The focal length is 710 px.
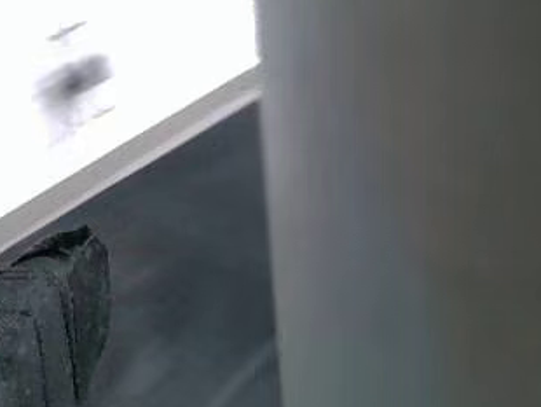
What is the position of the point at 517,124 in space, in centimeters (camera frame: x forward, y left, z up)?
(4.4, -1.5, 0.5)

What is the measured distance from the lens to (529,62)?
41 millimetres

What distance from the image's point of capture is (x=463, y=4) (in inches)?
1.63

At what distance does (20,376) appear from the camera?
0.229ft

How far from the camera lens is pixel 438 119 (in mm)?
46

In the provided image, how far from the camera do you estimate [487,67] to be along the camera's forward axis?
0.139ft

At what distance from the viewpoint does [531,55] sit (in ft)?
0.13

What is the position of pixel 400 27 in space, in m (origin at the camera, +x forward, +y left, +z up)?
(0.045, -0.008, 0.011)

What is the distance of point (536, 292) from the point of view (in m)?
0.05

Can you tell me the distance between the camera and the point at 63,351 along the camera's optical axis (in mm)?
80

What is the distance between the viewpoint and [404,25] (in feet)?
0.15

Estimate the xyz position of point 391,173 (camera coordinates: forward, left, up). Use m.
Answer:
(0.049, -0.008, 0.002)

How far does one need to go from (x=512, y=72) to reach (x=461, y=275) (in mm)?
14
